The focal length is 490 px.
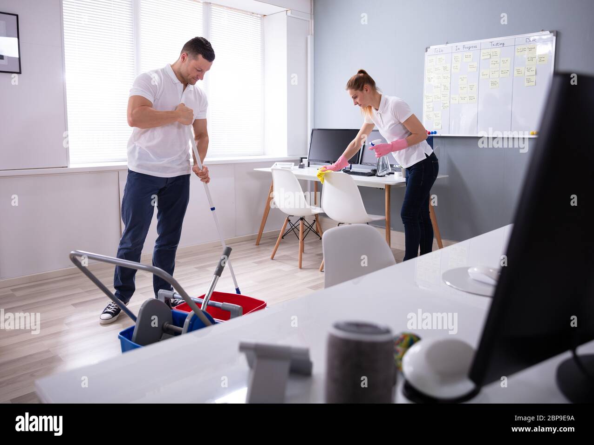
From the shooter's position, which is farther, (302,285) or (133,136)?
(302,285)

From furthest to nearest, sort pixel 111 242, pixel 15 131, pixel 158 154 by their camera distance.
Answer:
pixel 111 242 > pixel 15 131 > pixel 158 154

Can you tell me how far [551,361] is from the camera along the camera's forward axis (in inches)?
30.9

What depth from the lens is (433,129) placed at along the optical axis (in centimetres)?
420

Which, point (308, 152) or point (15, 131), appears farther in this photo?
point (308, 152)

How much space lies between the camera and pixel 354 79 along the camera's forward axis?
3.02 metres

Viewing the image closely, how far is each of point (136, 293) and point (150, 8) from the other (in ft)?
8.31

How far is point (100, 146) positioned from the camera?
4036 millimetres

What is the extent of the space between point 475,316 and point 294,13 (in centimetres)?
460

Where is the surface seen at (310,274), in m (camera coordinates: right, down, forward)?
(0.10, 0.40, 3.73)

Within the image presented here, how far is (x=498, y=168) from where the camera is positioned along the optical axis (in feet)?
12.8

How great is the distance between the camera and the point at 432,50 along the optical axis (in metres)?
4.15

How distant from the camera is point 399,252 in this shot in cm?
449

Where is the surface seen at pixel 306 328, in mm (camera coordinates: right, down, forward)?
(18, 198, 911)

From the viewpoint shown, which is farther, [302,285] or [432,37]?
[432,37]

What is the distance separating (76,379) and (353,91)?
263 cm

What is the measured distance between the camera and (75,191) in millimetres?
3571

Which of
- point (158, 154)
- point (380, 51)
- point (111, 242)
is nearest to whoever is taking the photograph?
point (158, 154)

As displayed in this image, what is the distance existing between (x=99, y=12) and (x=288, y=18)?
1.85 m

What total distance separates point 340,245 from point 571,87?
3.73 feet

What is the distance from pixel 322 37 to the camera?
198 inches

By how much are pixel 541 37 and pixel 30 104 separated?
3.60 meters
